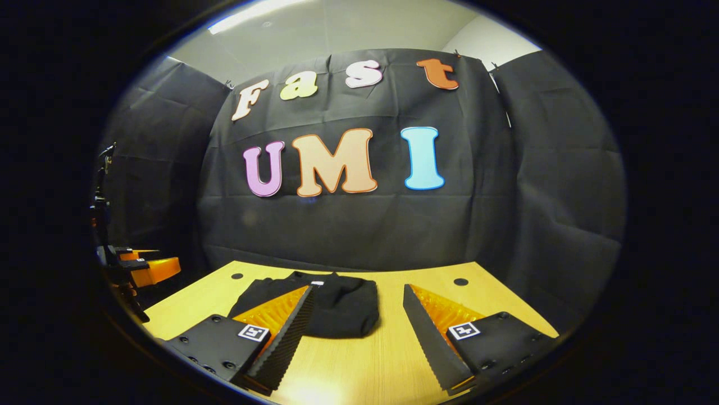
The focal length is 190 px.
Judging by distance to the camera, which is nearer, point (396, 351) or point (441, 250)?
point (396, 351)

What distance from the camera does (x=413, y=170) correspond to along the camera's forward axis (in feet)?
2.25

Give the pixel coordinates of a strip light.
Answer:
(247, 17)

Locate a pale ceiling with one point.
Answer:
(348,28)

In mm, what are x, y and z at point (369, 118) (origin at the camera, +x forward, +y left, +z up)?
(684, -63, 490)

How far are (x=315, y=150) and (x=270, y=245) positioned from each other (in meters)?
0.55

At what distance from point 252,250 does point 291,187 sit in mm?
437

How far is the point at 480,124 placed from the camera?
59.4cm

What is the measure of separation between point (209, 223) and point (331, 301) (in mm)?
974

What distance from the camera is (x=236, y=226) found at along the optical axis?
85.0 cm

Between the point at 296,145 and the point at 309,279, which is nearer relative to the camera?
the point at 309,279

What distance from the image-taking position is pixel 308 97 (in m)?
0.71

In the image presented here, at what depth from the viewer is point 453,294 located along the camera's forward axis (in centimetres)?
43.7

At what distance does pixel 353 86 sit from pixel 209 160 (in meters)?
0.93

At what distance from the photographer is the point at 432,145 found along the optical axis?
657mm

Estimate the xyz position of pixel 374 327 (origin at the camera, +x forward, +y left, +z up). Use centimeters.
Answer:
(34.6, -4.3, -27.2)

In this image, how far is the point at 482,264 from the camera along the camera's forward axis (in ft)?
2.25

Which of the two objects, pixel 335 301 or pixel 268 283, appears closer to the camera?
pixel 335 301

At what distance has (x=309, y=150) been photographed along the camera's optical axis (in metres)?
0.74
